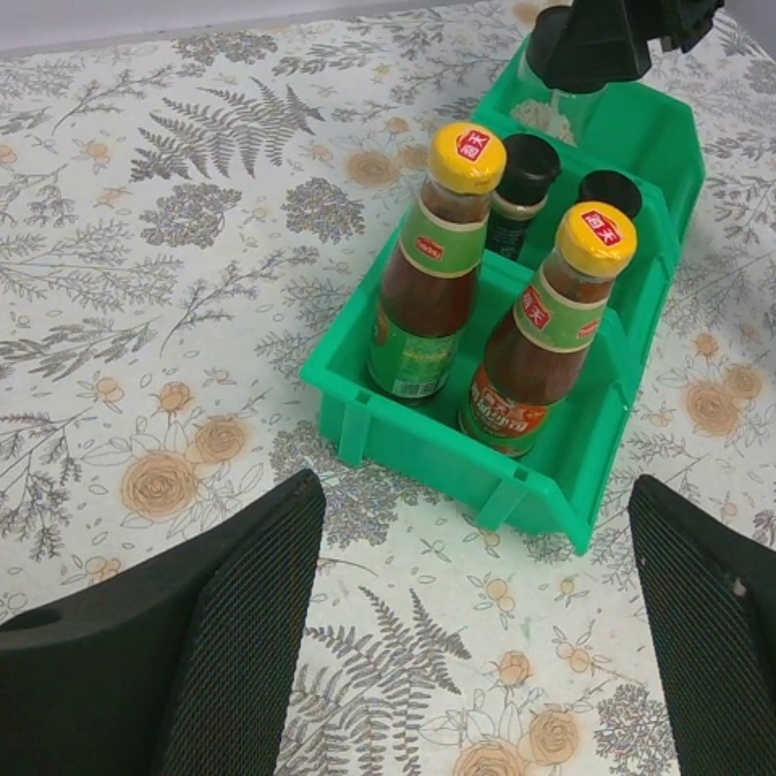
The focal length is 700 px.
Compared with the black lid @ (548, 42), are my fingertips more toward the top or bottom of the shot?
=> Bottom.
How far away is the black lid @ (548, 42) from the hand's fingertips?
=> Approximately 40.2cm.
